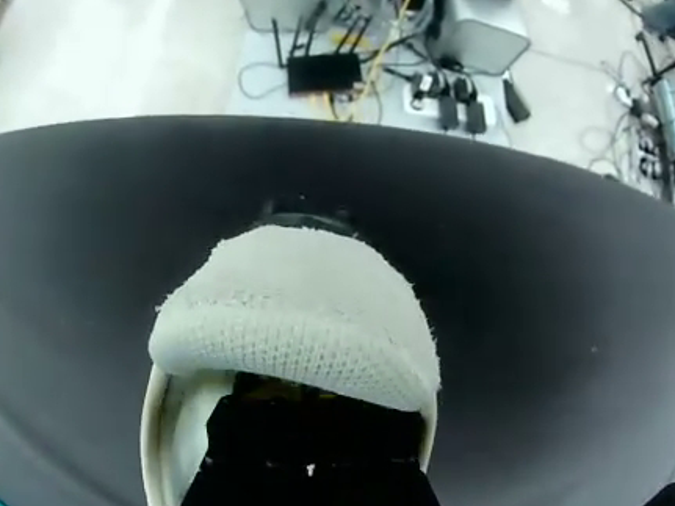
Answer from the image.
**Question:** quick q: the spot at pixel <90, 234> under 3.8 inches from the cam? Yes or no?
**Answer:** No.

**Question:** Determine the distance from the spot at pixel <90, 234> to the spot at pixel <527, 450>. Use inches. Round it.
**Answer:** 11

**Question:** How far off is the spot at pixel <542, 329> from whoever took this picture? Use inches. Round it.
**Answer:** 6

**Question:** Can you tell how far the spot at pixel <85, 242> is from the camera? Use inches. Round it.
**Answer:** 6

**Question:** What depth would a depth sensor at the camera report for the spot at pixel <550, 110>? Use inches. Round it.
**Answer:** 38

**Question:** please estimate depth for the spot at pixel <484, 85>
Use inches. Round it.
**Answer:** 32

**Question:** Distance of the spot at pixel <527, 450> from the lens? Use inches. Round it.
**Answer:** 6

**Question:** The spot at pixel <271, 353> is less than 2 inches from camera, true? Yes or no?
**Answer:** No.

